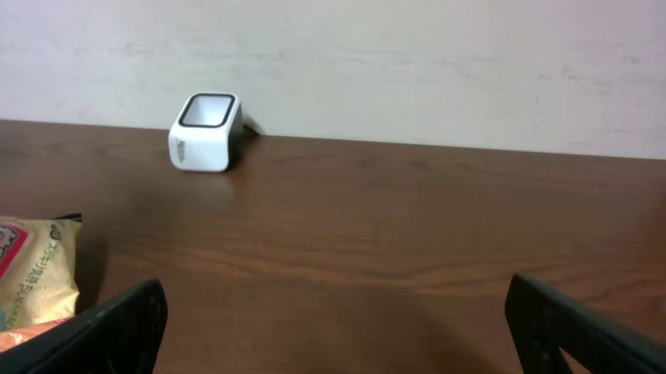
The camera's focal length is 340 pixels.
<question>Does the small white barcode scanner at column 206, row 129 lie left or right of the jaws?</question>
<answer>The small white barcode scanner at column 206, row 129 is positioned to the gripper's left.</answer>
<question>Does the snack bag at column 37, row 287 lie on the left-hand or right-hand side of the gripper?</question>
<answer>Relative to the gripper, the snack bag at column 37, row 287 is on the left.</answer>
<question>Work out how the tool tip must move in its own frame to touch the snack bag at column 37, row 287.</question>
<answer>The TCP reaches the snack bag at column 37, row 287 after a tool-frame translation of 0.233 m to the left, 0.113 m down and 0.134 m forward.</answer>
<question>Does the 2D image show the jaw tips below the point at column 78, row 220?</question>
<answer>Yes.</answer>
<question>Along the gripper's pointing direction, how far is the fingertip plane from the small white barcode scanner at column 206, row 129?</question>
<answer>The approach depth from the fingertips to the small white barcode scanner at column 206, row 129 is about 0.393 m.</answer>
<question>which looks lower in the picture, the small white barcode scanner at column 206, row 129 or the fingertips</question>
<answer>The fingertips are lower in the picture.</answer>
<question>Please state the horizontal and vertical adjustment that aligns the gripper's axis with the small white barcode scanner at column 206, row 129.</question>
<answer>To center the small white barcode scanner at column 206, row 129 on the tool axis, the gripper moves 0.177 m to the left and 0.054 m down.</answer>
